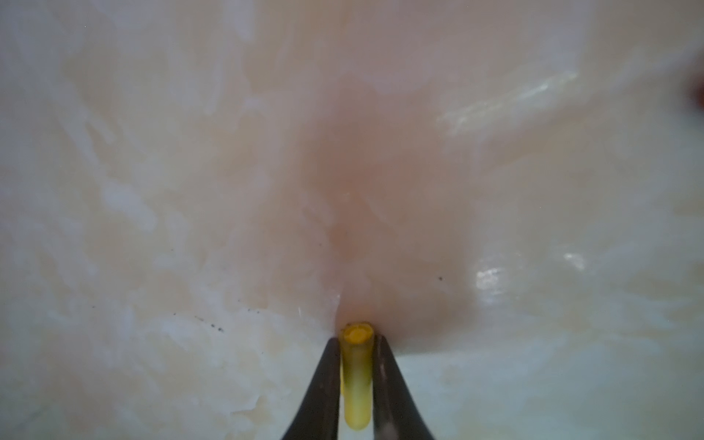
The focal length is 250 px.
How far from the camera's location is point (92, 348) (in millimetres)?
135

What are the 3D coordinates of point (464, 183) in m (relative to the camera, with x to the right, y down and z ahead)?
(0.032, -0.007, 0.072)

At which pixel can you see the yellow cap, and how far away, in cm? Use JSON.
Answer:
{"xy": [356, 365], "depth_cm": 8.7}

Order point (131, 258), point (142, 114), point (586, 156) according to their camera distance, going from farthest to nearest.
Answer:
point (131, 258) → point (142, 114) → point (586, 156)

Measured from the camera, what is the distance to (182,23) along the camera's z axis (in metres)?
0.074

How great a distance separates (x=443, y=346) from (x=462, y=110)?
76 millimetres

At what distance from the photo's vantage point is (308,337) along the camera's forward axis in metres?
0.102

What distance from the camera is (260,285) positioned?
0.324 feet

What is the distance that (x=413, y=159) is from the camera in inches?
2.87

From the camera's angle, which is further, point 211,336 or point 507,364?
point 211,336

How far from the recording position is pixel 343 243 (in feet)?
0.282

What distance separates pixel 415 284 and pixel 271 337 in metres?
0.067

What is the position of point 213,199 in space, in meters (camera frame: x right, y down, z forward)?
(-0.052, -0.004, 0.091)

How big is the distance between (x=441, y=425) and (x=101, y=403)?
0.200m

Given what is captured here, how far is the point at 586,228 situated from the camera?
69 mm

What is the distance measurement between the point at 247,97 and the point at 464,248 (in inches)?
3.21

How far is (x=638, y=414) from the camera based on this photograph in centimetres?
8.4

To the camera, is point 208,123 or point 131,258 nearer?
point 208,123
